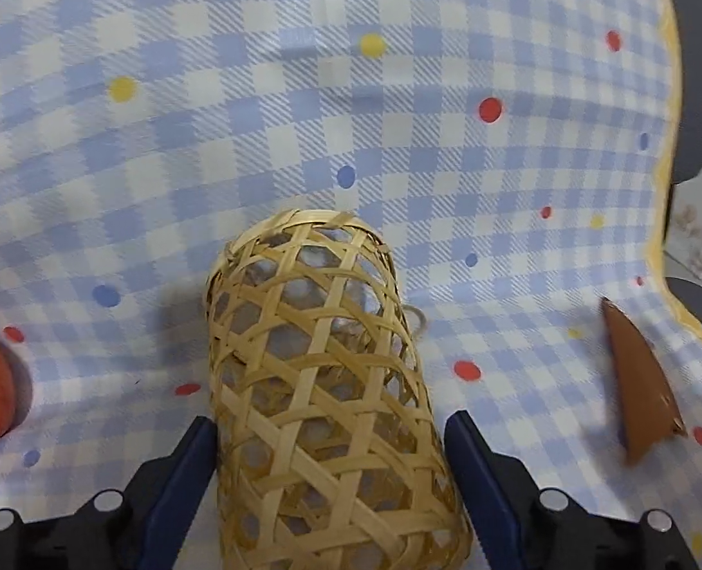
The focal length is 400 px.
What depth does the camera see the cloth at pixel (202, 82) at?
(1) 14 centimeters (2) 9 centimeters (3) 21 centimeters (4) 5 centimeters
(1)
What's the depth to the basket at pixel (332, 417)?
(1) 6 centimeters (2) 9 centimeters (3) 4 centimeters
(2)
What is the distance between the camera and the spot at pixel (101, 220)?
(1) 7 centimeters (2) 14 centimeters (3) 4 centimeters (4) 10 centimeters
(2)
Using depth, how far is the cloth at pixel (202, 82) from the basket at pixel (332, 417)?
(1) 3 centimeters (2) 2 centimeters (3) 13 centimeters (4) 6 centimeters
(3)
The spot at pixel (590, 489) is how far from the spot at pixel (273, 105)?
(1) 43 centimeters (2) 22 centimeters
(2)
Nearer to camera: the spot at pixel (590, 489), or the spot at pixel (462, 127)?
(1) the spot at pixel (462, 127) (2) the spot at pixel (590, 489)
(2)
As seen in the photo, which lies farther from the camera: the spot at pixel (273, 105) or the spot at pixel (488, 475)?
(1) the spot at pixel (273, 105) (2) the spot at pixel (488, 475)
(1)
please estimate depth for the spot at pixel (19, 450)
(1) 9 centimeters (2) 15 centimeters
(2)
